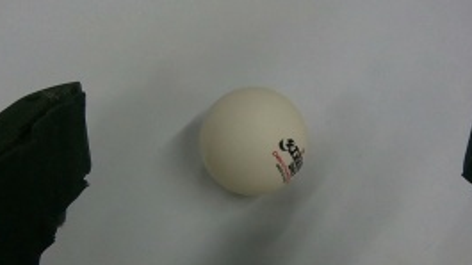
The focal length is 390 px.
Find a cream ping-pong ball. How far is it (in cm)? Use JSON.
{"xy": [252, 136], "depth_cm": 12.9}
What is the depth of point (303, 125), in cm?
14.0
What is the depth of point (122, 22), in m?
0.195
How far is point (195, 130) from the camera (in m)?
0.168
